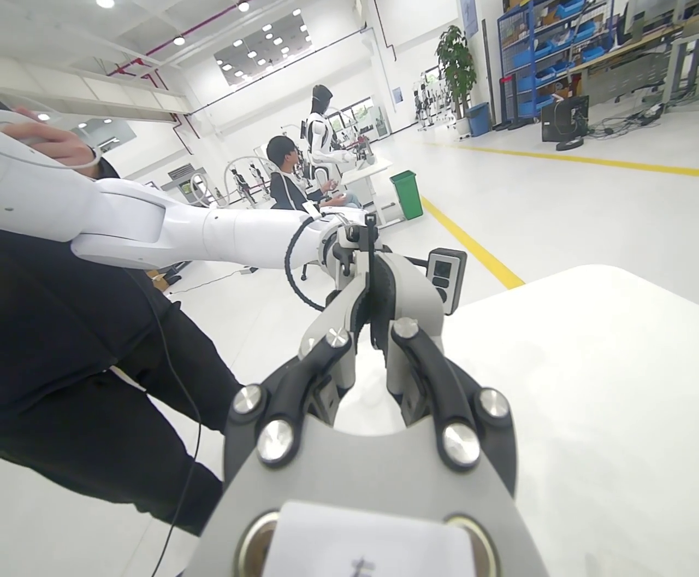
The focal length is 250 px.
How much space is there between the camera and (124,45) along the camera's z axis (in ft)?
13.30

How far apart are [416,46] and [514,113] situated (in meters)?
3.04

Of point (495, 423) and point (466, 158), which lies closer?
point (495, 423)

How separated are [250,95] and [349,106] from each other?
221.4 centimetres

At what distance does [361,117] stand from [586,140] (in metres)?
4.73

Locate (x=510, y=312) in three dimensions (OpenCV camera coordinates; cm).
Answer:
(25.7, 7.9, 44.4)

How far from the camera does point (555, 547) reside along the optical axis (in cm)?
21.8

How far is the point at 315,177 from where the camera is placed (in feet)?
8.78

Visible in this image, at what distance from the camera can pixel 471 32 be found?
13.340 ft

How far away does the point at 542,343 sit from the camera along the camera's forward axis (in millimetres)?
377

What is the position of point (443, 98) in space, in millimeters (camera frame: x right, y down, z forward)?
(1663, -3890, 5515)

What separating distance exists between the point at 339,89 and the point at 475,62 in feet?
9.96

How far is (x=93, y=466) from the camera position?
0.48 metres

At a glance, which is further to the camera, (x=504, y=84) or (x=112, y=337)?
(x=504, y=84)

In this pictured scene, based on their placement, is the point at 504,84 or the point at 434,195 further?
the point at 504,84

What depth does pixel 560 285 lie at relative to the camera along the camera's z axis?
0.46m

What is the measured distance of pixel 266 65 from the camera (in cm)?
532.1

